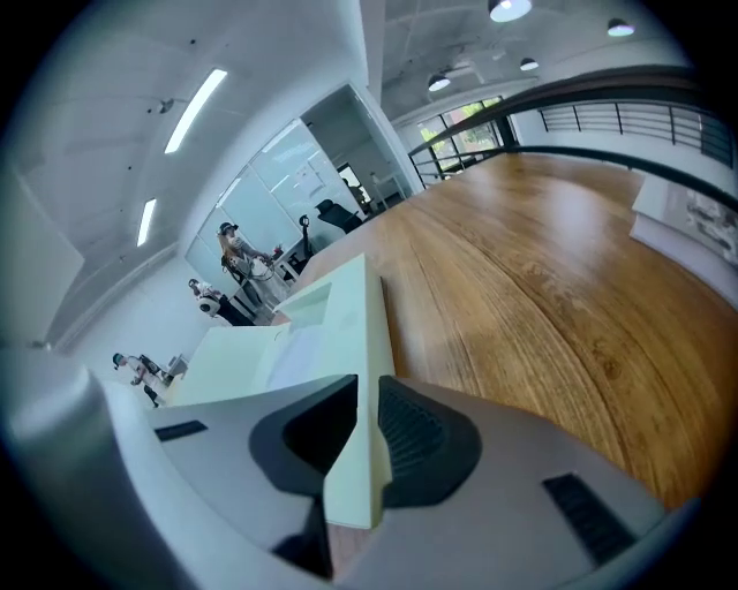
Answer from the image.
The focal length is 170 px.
Query: Report the depth difference of pixel column 239, row 295 with respect to pixel column 322, row 210. In m, please.
Result: Roughly 1.19 m.
Query: What distance is pixel column 347, row 229 from the camera at in m?
Result: Roughly 2.34 m.
Query: how about pixel column 409, row 296, is it farther than 0.1 m from the camera
Yes or no?
Result: Yes.
Query: Which is the closer of the two, pixel column 479, row 341 or pixel column 316, row 210?
Result: Pixel column 479, row 341.
Query: What depth would a depth sensor at the camera report for pixel column 359, row 210 in m?
Result: Roughly 2.66 m.
Query: Please determine how far apart pixel column 479, row 341 and pixel column 322, row 210 are. In m, please.
Result: Roughly 2.67 m.
